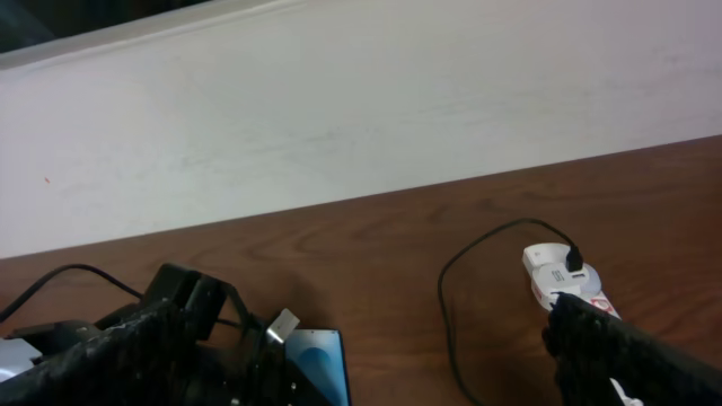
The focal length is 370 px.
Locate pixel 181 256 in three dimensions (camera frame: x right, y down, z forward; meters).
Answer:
(-0.337, 0.105, 0.695)

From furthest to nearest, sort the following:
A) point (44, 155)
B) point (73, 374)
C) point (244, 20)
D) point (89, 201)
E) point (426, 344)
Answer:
point (89, 201)
point (44, 155)
point (244, 20)
point (426, 344)
point (73, 374)

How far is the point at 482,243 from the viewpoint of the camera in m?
0.567

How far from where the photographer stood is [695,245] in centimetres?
48.5

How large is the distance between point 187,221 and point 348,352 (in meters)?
0.451

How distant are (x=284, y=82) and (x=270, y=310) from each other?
351 millimetres

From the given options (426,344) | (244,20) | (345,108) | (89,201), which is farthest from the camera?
(89,201)

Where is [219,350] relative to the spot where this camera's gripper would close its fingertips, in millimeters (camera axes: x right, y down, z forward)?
(-137, 113, 267)

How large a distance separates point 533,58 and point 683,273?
0.355m

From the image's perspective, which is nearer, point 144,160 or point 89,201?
point 144,160

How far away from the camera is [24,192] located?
0.693 m

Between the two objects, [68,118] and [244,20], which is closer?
[244,20]

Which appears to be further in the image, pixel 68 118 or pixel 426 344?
pixel 68 118

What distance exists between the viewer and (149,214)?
28.64 inches

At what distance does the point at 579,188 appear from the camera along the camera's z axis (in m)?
0.609

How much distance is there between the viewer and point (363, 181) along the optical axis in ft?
2.243

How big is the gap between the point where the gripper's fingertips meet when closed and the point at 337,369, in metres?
0.396

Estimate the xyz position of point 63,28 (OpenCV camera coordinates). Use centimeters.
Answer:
(-47.3, -27.8, 58.3)

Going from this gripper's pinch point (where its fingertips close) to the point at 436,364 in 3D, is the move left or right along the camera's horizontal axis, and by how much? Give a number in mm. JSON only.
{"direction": "right", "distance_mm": 94}

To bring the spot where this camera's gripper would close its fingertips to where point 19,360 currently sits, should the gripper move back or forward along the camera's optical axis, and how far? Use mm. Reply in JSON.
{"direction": "forward", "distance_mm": 136}

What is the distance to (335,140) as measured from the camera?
631 mm

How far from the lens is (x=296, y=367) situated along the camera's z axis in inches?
14.53

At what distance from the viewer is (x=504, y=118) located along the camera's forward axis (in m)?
0.613

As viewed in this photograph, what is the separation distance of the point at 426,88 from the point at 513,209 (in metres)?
0.245

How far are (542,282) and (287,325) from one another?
0.301 meters

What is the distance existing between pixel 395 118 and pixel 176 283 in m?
0.417

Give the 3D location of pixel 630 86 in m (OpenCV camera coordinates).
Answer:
(0.439, -0.186, 0.583)
